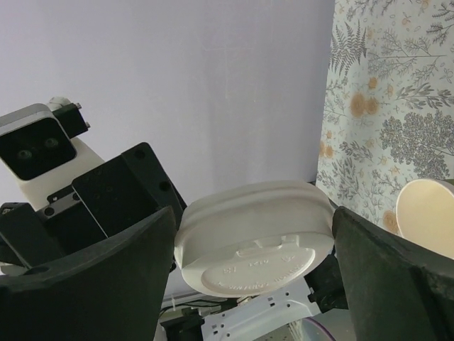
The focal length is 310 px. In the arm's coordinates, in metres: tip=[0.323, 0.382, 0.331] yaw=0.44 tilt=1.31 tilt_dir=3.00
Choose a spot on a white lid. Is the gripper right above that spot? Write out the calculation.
White lid: at (254, 237)
Going straight down, the gripper lands: right of the picture
Gap right in the picture ≈ 0.028 m (measured parallel to the ground, though from here the point appears left of the landing spot)
Gap up in the picture ≈ 0.002 m
Picture right, in the arm's axes = (cos(yaw), sin(yaw)) = (cos(0.44), sin(0.44)) = (0.905, 0.426)
Picture up, in the arm's axes = (-sin(yaw), cos(yaw)) = (-0.426, 0.905)
Move = gap right * picture right + gap up * picture up = 0.028 * (0.905, 0.426) + 0.002 * (-0.426, 0.905) = (0.024, 0.014) m
New position = tip + move = (0.323, 0.382) + (0.024, 0.014) = (0.347, 0.396) m
Distance to move = sqrt(0.024^2 + 0.014^2) = 0.028 m
Lined up (within 0.02 m)? 0.028 >= 0.02, so no
